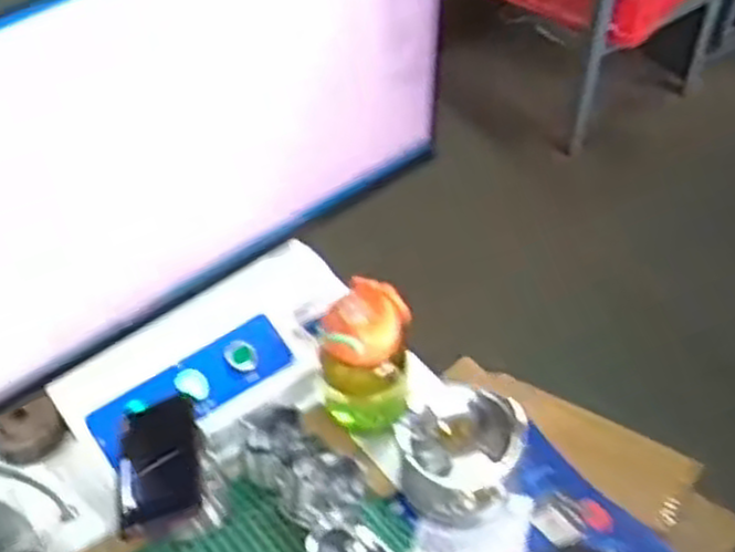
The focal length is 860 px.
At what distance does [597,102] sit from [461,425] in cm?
167.5

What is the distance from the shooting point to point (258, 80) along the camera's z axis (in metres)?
0.700

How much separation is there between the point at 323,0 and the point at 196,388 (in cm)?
41.4

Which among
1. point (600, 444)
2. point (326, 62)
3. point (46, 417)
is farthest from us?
point (600, 444)

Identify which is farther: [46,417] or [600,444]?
[600,444]

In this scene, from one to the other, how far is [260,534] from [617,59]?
1.897 meters

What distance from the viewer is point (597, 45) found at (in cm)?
216.2

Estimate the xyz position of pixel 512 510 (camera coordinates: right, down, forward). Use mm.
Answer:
(141, 229, 820)

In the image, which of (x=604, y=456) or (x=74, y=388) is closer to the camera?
(x=74, y=388)

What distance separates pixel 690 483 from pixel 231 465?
1193 mm

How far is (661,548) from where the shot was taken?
806mm

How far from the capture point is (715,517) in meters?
1.670

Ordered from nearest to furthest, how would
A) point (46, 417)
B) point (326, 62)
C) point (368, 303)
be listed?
point (326, 62) → point (368, 303) → point (46, 417)

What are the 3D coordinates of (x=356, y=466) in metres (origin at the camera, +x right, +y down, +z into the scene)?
(-0.011, 0.182, 0.803)

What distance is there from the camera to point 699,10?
239.5cm

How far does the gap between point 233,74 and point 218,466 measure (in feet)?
1.228

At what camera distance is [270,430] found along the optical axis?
2.790 feet

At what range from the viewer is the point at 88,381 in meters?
0.875

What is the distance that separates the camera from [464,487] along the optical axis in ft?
2.503

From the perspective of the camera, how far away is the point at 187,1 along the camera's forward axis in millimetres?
677

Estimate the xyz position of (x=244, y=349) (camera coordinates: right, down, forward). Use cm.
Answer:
(-13.0, 7.8, 89.8)

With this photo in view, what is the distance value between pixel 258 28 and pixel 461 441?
0.415m

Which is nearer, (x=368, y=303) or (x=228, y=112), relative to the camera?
(x=228, y=112)
